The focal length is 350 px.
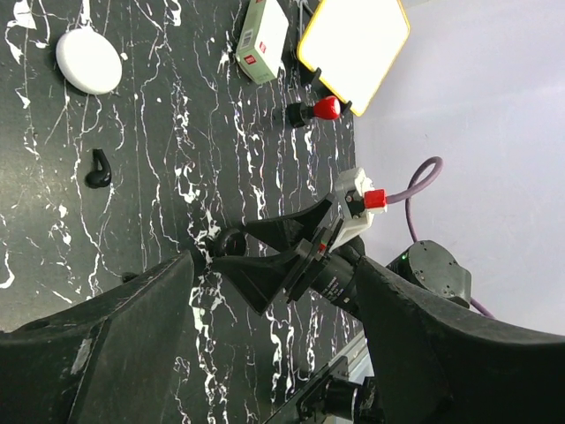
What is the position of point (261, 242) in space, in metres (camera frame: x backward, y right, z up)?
(-0.487, -0.020, -0.039)

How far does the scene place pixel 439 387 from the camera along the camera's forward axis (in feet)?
0.249

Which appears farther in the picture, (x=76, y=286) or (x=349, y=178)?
(x=349, y=178)

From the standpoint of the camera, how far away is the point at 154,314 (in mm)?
103

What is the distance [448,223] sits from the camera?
0.751 metres

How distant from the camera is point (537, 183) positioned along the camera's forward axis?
66.2cm

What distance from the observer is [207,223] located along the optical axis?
0.399 m

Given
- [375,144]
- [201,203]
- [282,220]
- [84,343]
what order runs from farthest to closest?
[375,144] > [282,220] > [201,203] > [84,343]

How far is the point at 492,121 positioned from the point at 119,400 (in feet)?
2.675

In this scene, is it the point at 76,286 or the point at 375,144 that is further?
the point at 375,144

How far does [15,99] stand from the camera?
24.2 cm

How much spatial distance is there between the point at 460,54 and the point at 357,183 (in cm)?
59.7

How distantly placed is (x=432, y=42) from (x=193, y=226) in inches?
27.26

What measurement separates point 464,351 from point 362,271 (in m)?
0.069

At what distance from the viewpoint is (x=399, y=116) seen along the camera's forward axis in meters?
0.797

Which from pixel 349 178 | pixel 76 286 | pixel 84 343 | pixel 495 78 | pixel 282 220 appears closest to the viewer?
pixel 84 343

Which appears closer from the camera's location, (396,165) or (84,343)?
(84,343)

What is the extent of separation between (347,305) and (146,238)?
21.7 centimetres

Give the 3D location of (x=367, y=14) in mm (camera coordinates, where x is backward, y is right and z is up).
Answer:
(-606, 162, 353)

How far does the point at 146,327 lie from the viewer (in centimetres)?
9.6

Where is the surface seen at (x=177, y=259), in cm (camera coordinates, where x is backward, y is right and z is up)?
(-12.8, -3.7, -1.7)

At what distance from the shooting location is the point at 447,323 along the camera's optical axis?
0.073m

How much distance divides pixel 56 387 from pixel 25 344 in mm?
12
